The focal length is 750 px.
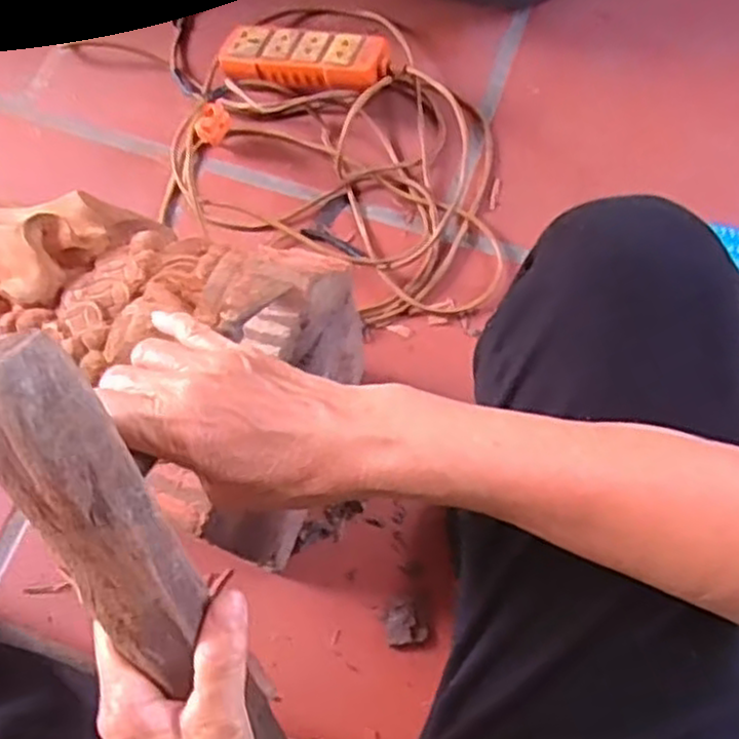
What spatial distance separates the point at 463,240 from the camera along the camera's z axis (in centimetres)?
78.7

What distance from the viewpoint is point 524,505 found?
319mm

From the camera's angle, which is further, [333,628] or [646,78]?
[646,78]

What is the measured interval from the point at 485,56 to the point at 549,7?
97mm

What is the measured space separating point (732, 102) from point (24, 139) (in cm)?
79.4

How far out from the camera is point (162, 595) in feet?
1.052

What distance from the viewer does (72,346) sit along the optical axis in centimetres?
47.4

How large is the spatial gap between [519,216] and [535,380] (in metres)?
0.460

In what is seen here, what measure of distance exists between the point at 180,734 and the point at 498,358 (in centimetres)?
23.3

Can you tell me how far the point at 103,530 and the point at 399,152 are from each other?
628 millimetres

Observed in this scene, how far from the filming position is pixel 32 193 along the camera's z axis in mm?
840

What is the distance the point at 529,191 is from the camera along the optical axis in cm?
79.9

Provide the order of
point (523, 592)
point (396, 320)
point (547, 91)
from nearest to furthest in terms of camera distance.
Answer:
point (523, 592) → point (396, 320) → point (547, 91)

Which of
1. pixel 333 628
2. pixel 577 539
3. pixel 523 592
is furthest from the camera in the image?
pixel 333 628

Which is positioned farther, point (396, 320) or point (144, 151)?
point (144, 151)

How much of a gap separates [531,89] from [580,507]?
655mm

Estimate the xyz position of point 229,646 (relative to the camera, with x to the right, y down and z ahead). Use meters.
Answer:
(-0.062, 0.123, 0.335)

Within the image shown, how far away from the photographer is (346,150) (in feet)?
2.690

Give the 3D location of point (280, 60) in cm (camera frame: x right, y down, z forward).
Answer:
(-9.6, -33.3, 81.1)

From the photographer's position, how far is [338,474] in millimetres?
326

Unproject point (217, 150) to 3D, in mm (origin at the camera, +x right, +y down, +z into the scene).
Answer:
(-170, -244, 839)

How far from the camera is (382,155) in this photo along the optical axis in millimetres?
823

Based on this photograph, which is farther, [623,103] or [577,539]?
[623,103]
